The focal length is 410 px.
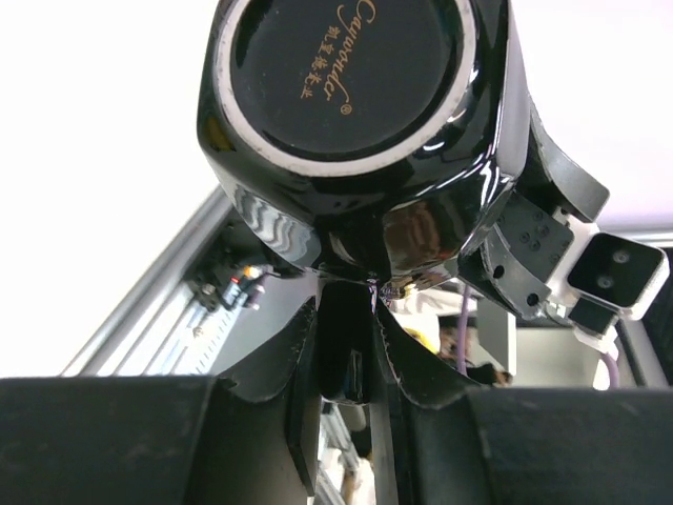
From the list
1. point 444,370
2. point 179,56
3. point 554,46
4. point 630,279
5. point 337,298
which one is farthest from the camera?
point 554,46

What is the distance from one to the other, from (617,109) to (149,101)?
2.235ft

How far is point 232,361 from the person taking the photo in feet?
1.865

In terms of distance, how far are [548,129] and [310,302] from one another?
0.697 metres

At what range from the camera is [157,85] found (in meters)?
0.445

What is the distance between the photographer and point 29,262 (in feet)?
1.018

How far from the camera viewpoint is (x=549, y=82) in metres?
0.639

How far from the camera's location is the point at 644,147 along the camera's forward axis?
677 millimetres

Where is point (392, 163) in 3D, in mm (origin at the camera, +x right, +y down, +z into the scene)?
(10, -18, 83)

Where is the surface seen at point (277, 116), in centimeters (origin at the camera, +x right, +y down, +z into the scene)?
(-1.4, -3.0, 8.9)

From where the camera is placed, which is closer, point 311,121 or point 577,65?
point 311,121

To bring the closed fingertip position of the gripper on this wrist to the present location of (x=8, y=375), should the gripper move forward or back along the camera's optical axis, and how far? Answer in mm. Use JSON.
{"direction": "forward", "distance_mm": 144}

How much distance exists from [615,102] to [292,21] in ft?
2.390

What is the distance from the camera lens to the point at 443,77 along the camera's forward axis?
0.270ft

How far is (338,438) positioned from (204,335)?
0.509 meters

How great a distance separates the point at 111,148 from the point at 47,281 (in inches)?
5.42

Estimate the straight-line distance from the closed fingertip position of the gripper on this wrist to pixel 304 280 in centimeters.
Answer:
67.6

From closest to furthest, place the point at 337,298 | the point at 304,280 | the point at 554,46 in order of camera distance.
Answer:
the point at 337,298 < the point at 554,46 < the point at 304,280

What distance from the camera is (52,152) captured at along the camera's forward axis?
0.329 meters

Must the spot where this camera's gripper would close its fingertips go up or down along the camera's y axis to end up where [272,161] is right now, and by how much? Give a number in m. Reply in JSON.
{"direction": "up", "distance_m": 0.038}

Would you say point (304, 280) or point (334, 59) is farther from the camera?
point (304, 280)

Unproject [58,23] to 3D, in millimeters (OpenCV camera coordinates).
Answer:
(-235, -190, 337)

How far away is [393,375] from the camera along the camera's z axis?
0.260ft

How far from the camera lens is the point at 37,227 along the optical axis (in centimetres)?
31.6

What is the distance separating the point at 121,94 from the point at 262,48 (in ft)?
1.252

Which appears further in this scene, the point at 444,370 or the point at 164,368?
the point at 164,368

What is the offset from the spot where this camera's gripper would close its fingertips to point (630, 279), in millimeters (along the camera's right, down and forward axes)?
(168, -4, 88)
